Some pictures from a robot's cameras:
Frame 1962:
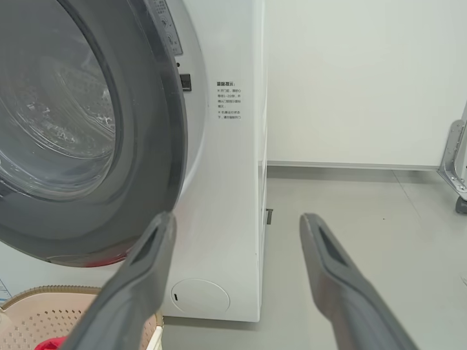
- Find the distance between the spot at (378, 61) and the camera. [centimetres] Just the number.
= 89.4
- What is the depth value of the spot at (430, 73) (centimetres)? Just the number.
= 89.2
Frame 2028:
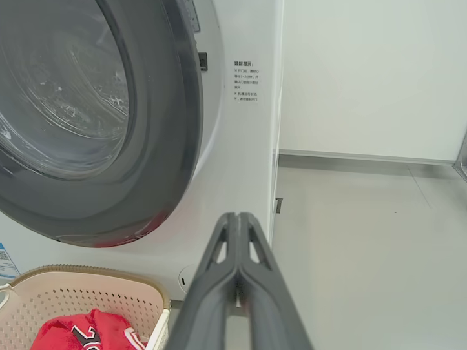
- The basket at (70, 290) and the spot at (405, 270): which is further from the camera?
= spot at (405, 270)
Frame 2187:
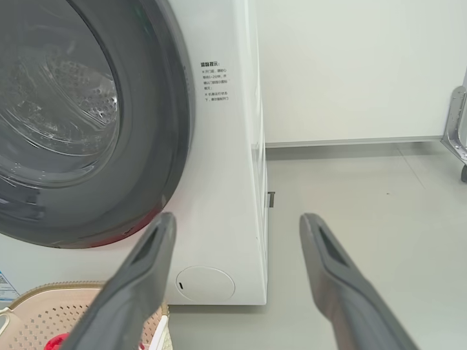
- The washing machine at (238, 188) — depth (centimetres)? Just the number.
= 43.8
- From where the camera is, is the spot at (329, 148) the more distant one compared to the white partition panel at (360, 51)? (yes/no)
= Yes
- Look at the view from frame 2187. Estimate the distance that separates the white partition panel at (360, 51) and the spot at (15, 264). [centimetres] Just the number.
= 96.9
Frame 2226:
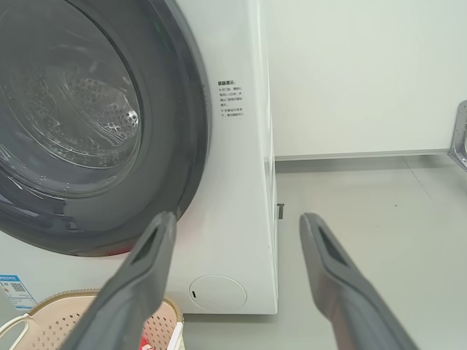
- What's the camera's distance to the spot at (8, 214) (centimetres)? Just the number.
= 47.8
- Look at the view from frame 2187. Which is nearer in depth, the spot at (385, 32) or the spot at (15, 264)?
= spot at (15, 264)
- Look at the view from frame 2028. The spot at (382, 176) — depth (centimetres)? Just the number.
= 104.1
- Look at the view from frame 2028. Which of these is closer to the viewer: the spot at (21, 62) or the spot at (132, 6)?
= spot at (132, 6)
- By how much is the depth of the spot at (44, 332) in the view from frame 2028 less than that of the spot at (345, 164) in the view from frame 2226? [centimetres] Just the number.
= 66.2
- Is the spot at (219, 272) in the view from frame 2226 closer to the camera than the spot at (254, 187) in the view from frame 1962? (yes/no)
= No
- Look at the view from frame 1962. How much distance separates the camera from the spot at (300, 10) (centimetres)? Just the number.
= 86.0
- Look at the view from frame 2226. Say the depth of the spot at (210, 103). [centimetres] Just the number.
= 38.6
